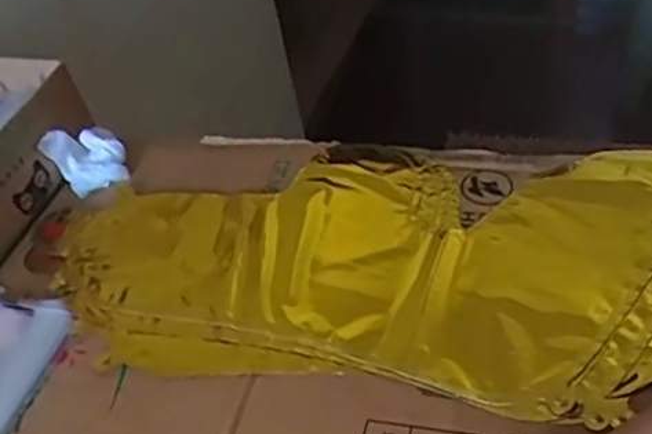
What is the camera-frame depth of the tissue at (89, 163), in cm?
60.4
